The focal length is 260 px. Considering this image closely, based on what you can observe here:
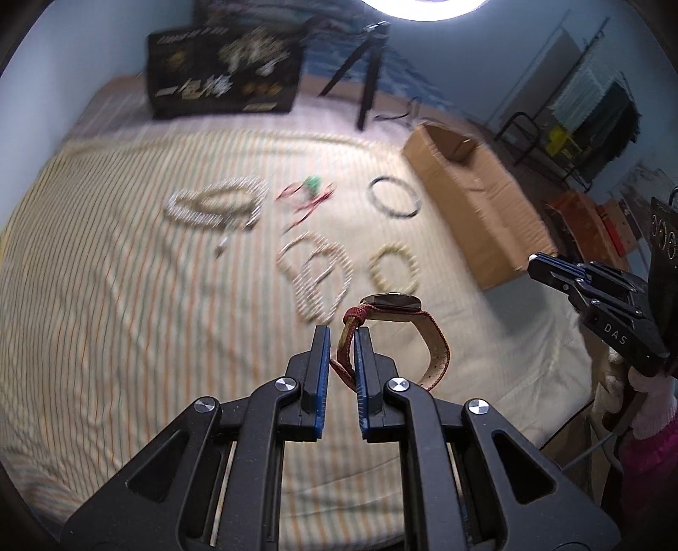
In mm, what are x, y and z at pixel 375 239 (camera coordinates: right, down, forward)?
(38, -31, 282)

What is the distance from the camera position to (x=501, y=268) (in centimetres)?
25.9

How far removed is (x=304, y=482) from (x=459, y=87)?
7.367ft

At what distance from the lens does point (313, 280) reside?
0.24 metres

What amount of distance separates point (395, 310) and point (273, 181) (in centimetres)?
22.0

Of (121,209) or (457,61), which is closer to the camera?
(121,209)

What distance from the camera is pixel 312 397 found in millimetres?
75

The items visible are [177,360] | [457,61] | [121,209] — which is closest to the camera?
[177,360]

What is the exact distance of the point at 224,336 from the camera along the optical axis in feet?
0.62

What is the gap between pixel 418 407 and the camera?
6.8 cm

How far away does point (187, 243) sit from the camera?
0.21 meters

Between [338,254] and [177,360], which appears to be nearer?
[177,360]

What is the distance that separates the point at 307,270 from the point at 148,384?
176 mm

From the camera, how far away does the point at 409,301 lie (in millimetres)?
130

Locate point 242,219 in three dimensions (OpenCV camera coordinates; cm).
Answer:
(-9.7, -4.9, 24.5)

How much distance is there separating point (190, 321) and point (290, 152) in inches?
9.28

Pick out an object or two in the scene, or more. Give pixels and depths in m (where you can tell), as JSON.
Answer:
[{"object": "wristwatch", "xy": [393, 303], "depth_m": 0.128}, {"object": "striped bedspread", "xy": [106, 318]}]

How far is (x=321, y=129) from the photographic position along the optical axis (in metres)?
0.36
